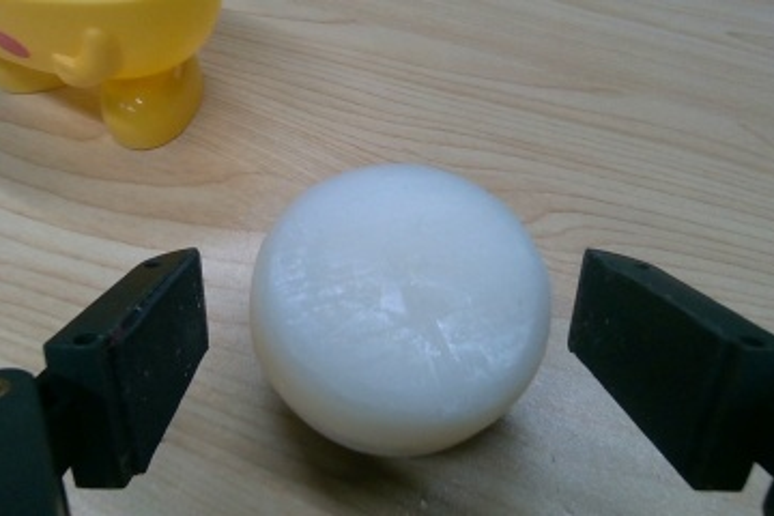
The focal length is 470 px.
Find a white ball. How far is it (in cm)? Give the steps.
Position in the image: (400, 308)
Opposite edges: (250, 310), (549, 310)
Span in the image = 549 − 250 = 299 px
Real span ≈ 6.2 cm
Depth = focal length × real span / span in the image = 470 × 6.2 / 299 = 9.7 cm
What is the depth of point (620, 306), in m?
0.083
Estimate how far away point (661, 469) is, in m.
0.112
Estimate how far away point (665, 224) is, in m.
0.150
